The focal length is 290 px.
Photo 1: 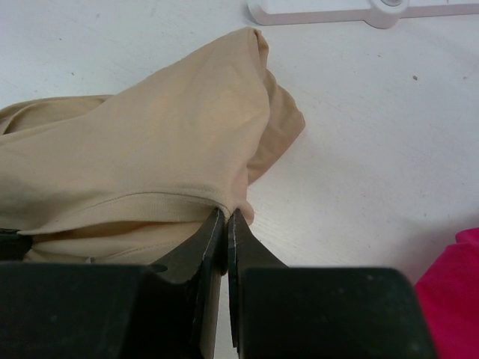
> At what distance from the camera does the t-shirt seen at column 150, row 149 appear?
0.211 metres.
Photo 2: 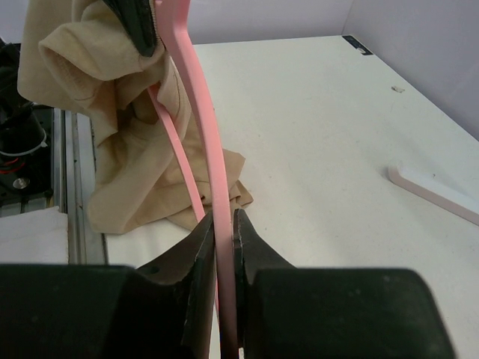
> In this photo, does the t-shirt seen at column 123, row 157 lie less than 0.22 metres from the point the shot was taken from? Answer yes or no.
No.
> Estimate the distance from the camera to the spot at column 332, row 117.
0.576 metres.
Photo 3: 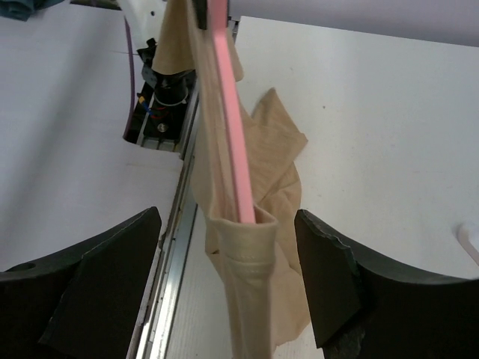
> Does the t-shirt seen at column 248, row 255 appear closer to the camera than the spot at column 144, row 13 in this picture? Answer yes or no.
Yes.
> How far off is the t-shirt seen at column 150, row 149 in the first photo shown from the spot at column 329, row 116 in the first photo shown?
0.233 metres.
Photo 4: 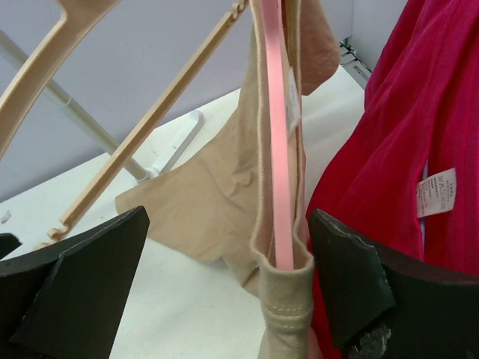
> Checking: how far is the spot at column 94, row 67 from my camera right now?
0.539 metres.
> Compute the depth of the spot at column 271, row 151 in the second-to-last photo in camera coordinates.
0.527 metres.
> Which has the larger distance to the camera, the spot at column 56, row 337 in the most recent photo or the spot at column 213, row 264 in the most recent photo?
The spot at column 213, row 264 in the most recent photo.
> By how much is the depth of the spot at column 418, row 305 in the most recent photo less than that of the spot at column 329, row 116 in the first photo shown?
0.295 metres.
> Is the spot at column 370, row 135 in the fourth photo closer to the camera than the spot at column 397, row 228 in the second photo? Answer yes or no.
Yes.
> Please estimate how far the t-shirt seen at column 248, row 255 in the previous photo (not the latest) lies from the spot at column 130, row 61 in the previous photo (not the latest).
0.570 metres.
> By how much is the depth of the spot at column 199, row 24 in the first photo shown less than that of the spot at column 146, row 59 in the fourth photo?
0.198 metres.
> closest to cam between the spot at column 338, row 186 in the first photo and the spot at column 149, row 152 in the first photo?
The spot at column 149, row 152 in the first photo.
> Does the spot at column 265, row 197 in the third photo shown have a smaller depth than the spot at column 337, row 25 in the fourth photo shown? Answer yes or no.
Yes.
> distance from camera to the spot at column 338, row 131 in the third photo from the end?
0.551 metres.
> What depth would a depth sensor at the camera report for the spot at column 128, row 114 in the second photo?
0.261 metres.
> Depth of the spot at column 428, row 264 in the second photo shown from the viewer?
0.391 metres.
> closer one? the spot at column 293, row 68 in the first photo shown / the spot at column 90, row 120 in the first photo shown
The spot at column 90, row 120 in the first photo shown.
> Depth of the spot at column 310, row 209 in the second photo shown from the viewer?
0.429 metres.
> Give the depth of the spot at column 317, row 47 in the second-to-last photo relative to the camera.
0.673 metres.
